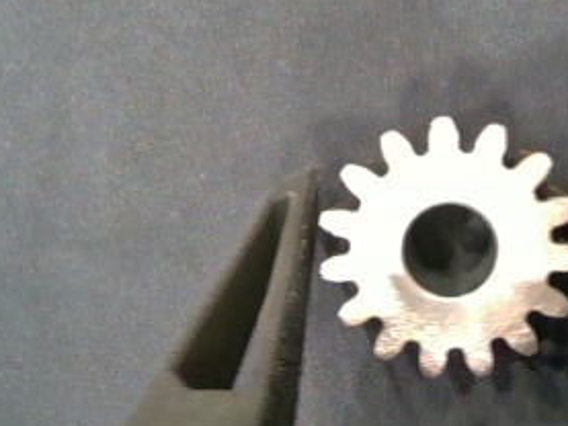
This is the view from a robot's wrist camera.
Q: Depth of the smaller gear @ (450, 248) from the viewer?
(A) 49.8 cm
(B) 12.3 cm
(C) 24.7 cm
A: B
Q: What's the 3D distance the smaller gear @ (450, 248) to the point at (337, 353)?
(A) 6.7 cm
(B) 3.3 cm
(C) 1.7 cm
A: B
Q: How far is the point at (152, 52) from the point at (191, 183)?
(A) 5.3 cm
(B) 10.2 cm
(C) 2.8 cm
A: C
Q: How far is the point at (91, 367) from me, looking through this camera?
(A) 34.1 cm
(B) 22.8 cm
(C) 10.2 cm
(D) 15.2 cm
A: D
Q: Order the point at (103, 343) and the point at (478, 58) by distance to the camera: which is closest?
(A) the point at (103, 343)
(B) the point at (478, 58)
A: B
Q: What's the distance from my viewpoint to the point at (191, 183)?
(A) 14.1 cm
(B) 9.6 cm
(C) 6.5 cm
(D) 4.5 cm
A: A
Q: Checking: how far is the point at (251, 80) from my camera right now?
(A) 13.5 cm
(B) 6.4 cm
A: A
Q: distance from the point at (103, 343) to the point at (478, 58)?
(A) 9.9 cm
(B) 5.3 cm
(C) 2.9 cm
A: A
